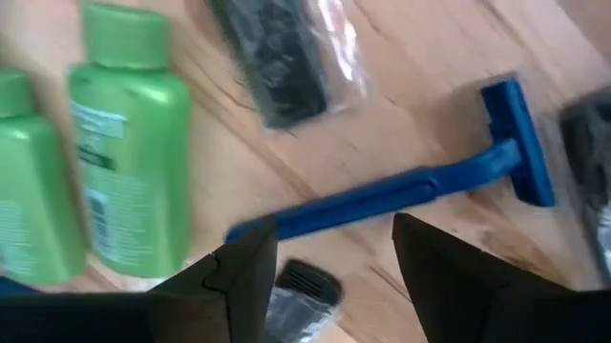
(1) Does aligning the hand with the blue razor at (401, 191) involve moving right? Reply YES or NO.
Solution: YES.
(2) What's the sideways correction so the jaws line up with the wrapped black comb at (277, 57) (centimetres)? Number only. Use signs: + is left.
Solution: 2.1
